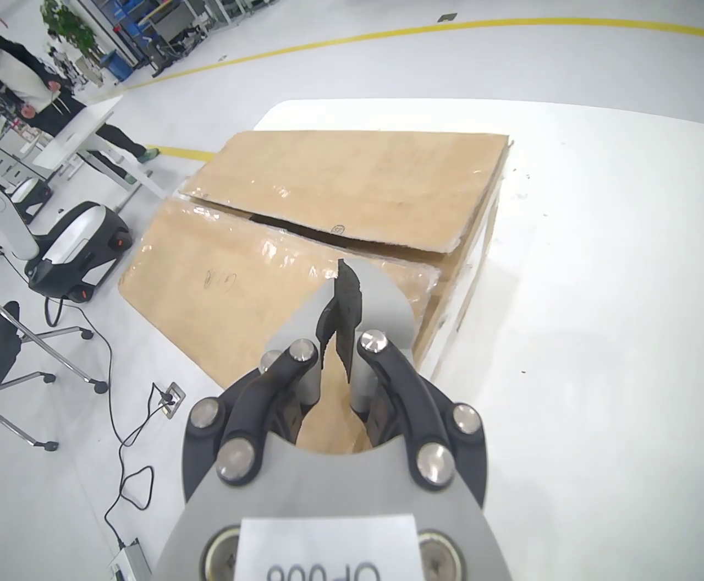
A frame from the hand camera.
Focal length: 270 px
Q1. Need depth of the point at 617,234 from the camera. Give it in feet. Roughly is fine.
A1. Looks like 1 foot.

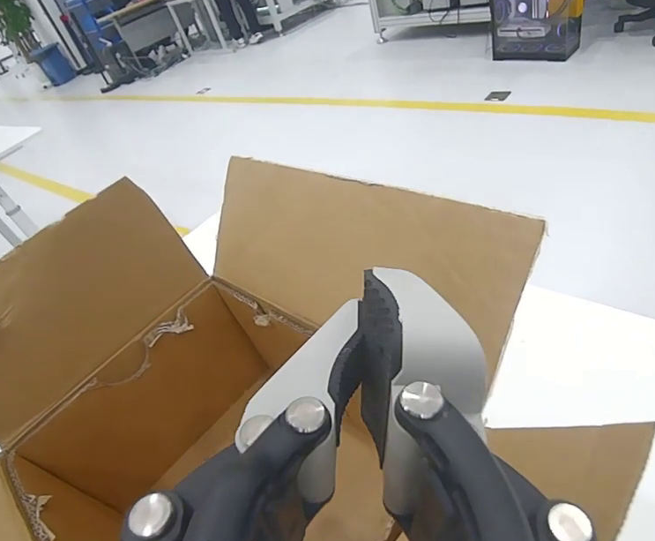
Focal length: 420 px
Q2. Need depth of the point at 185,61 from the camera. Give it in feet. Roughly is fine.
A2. Looks like 17 feet.

